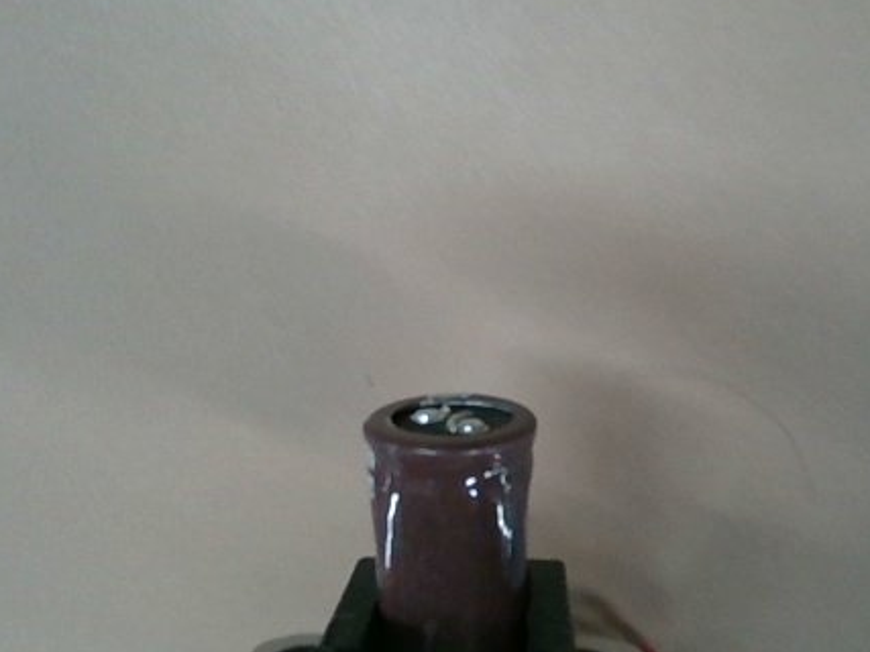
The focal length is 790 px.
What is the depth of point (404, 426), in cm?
14.1
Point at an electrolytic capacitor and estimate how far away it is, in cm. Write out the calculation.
Location: (449, 457)
Opposite edges: (379, 584), (524, 584)
Apparent span = 524 - 379 = 145 px
Actual span: about 2.5 cm
Distance from the camera = focal length * actual span / apparent span = 790 * 2.5 / 145 = 13.6 cm
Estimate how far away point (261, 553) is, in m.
0.256
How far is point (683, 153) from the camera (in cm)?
21.0
